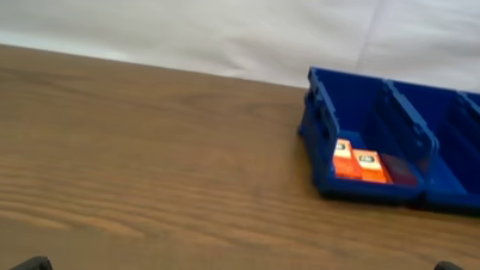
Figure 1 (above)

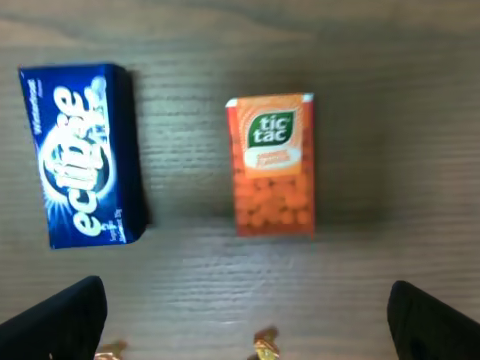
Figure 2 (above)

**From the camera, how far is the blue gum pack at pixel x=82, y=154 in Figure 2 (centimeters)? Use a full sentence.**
The blue gum pack at pixel x=82, y=154 in Figure 2 appears at a camera distance of 13.9 centimetres.

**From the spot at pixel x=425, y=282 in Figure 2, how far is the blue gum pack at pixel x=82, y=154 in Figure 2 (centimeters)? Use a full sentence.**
The 3D distance between the spot at pixel x=425, y=282 in Figure 2 and the blue gum pack at pixel x=82, y=154 in Figure 2 comes to 19.4 centimetres.

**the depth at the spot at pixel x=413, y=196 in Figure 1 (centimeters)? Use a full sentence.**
Measured from the camera, the spot at pixel x=413, y=196 in Figure 1 is 38.0 centimetres away.

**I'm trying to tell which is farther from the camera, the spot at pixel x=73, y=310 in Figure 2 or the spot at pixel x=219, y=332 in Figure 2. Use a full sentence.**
Ranking the spot at pixel x=73, y=310 in Figure 2 and the spot at pixel x=219, y=332 in Figure 2 by depth, the farther comes out as the spot at pixel x=219, y=332 in Figure 2.

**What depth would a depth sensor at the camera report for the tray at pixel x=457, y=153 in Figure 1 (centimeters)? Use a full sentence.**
The tray at pixel x=457, y=153 in Figure 1 sits 46.6 centimetres from the camera.

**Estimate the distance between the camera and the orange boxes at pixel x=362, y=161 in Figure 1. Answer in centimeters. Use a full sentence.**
The distance between the lens and the orange boxes at pixel x=362, y=161 in Figure 1 is 40.4 centimetres.

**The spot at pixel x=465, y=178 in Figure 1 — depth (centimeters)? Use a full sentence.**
The spot at pixel x=465, y=178 in Figure 1 is at a depth of 44.8 centimetres.

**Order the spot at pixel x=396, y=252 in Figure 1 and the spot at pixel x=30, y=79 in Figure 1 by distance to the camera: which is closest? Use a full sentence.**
Of the spot at pixel x=30, y=79 in Figure 1 and the spot at pixel x=396, y=252 in Figure 1, the one nearer the lens is the spot at pixel x=396, y=252 in Figure 1.

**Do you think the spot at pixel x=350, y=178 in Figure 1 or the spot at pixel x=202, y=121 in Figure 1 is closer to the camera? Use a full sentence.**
Between the spot at pixel x=350, y=178 in Figure 1 and the spot at pixel x=202, y=121 in Figure 1, the one more in the foreground is the spot at pixel x=350, y=178 in Figure 1.

